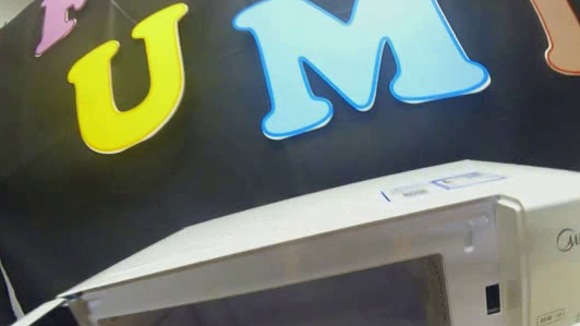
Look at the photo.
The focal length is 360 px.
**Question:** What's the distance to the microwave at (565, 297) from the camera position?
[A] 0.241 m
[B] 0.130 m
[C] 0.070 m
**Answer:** B

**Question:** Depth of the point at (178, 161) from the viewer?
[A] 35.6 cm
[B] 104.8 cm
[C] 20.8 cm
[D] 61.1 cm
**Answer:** D

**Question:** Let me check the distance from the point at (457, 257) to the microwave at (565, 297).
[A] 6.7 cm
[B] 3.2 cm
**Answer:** A

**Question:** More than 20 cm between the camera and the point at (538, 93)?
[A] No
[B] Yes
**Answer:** B

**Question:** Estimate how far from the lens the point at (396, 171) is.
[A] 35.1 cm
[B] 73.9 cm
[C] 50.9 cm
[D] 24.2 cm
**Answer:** C

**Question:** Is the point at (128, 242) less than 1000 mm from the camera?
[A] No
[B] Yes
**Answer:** B

